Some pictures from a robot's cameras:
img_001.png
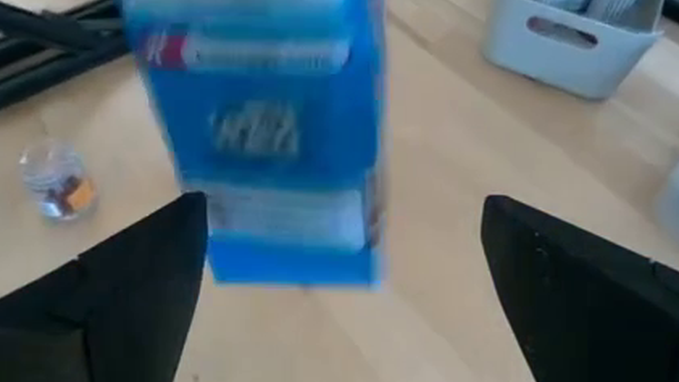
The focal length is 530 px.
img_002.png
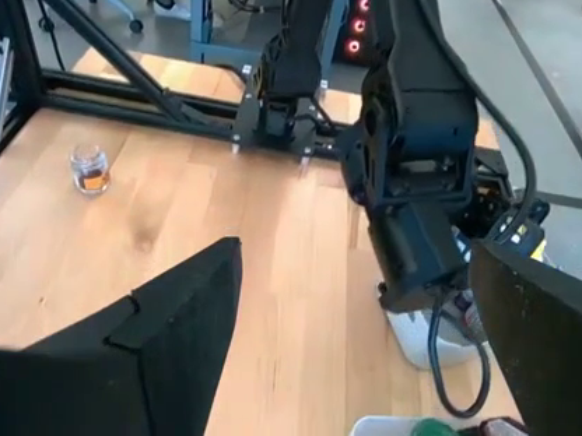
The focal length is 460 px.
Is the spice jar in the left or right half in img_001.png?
Left.
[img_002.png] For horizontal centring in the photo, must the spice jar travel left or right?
Right.
